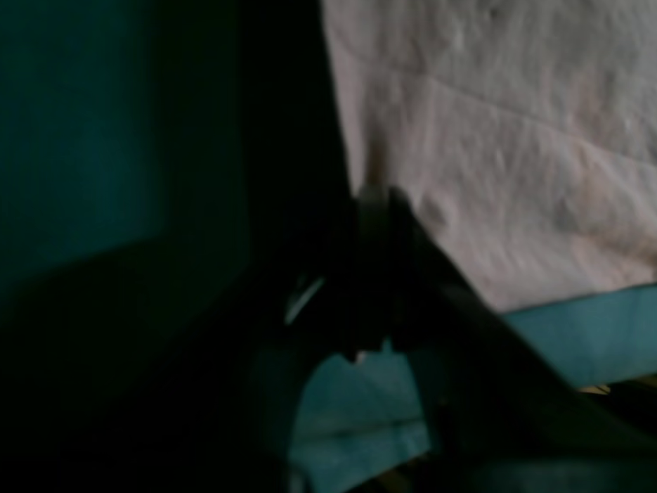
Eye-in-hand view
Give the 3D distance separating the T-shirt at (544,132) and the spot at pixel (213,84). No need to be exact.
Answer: ~5 in
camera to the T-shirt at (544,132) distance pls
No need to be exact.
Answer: ~6 in
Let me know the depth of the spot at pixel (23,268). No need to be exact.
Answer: ~3 in
